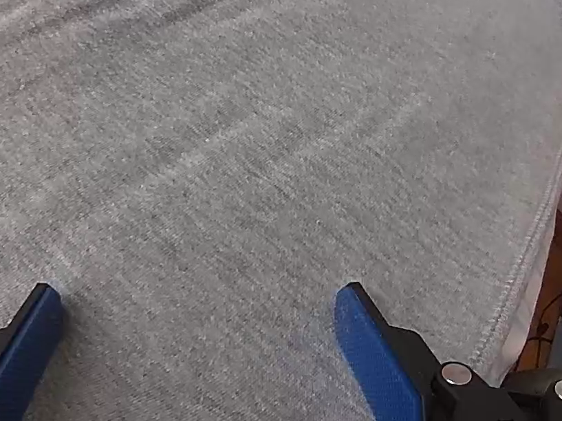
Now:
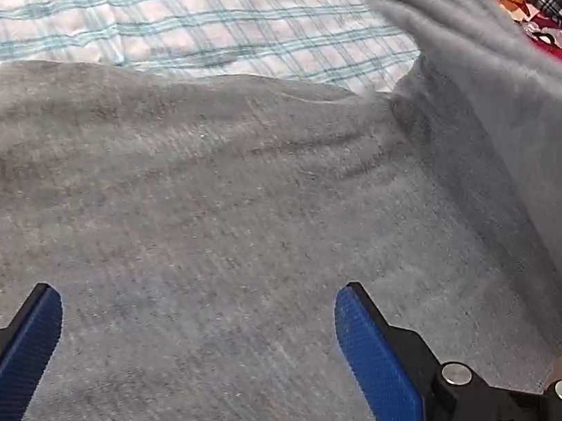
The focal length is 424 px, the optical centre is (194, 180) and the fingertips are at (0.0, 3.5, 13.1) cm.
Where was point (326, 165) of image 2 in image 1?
[133, 16]
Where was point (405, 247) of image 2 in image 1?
[263, 85]
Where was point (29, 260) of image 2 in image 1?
out of view
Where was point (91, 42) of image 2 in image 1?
out of view
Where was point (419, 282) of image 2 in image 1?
[287, 125]
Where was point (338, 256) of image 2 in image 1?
[150, 116]
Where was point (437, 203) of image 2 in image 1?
[313, 28]
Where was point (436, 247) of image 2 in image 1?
[317, 77]
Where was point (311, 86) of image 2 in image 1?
out of view
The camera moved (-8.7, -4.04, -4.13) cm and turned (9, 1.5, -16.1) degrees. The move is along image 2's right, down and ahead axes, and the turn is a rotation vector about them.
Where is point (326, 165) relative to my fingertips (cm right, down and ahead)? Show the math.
In image 1: (133, 16)
Lens distortion: small
Without the rotation = (133, 16) rotated by (-9, -1.5, 16.1) degrees = (162, 76)
Disparity in x = 162 - 326 = -164 px
Pixels from centre = 162 - 194 = -32 px
Depth = (focal length * move right - pixels from centre * move ahead) / disparity = (424 * (-8.7) - (-32) * (-4.13)) / (-164) = (-3688.8 - 132.16) / (-164) = -3820.96 / (-164) = 23.3 cm
Right of the camera ≈ 7.5 cm
Down from the camera ≈ -0.8 cm
From the fingertips = (right, down, depth) - fingertips = (7.5, -0.8, 23.3) - (0.0, 3.5, 13.1) = (7.5, -4.3, 10.2) cm
Between the fingers? no
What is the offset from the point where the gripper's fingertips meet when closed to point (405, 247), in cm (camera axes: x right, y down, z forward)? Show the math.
In image 1: (263, 85)
Lens distortion: too large to triangulate
Depth by eye ≈ 20.8 cm
Right of the camera ≈ 11.5 cm
Down from the camera ≈ 3.7 cm
From the fingertips = (right, down, depth) - fingertips = (11.5, 3.7, 20.8) - (0.0, 3.5, 13.1) = (11.5, 0.2, 7.7) cm
Between the fingers? no
